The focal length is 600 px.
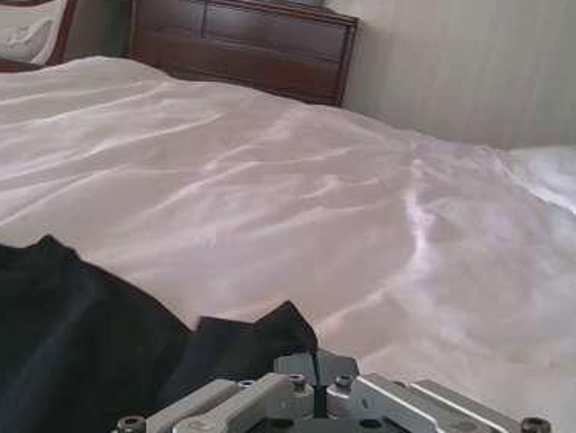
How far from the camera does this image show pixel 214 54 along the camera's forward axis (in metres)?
2.93

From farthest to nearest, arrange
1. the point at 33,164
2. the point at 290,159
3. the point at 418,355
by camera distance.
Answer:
the point at 290,159 → the point at 33,164 → the point at 418,355

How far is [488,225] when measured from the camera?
749mm

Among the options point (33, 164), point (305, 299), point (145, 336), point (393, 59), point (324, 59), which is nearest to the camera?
point (145, 336)

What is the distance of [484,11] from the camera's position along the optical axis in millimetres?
3103

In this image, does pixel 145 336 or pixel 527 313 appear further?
pixel 527 313

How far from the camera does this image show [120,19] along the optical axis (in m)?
3.03

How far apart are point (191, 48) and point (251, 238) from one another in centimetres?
253.7

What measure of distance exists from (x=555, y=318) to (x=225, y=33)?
2614 millimetres

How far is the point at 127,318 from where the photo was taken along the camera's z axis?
40.1 centimetres

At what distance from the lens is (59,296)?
41.0 centimetres

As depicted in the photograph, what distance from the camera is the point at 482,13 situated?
3106mm

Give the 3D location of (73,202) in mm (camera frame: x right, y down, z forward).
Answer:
(-208, -13, 579)

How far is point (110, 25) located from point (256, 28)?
749mm

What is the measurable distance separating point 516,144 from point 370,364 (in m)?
3.11

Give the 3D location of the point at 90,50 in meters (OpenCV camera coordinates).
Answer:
(-0.975, -0.819, 2.960)

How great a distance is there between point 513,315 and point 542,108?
2981 millimetres

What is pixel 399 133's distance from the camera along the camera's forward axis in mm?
1486

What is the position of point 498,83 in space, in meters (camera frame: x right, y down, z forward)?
(1.110, -0.699, 3.191)

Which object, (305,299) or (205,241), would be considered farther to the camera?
(205,241)

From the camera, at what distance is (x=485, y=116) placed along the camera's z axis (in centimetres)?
324.6

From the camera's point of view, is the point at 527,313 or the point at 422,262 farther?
the point at 422,262

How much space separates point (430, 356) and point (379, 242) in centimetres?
22.3
